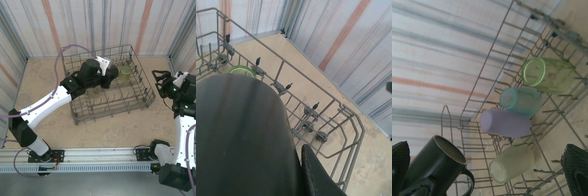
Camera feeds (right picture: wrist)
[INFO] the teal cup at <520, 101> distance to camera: 39.6 cm.
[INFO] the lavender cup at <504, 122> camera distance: 42.0 cm.
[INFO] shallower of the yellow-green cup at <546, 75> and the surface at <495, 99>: The yellow-green cup at <546, 75>.
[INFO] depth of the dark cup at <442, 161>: 25.1 cm.
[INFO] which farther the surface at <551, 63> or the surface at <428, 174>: The surface at <551, 63>.
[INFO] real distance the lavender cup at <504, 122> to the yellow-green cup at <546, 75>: 16.3 cm.
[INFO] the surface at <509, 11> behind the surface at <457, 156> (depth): 22.5 cm.
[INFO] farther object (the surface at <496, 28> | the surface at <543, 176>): The surface at <496, 28>.
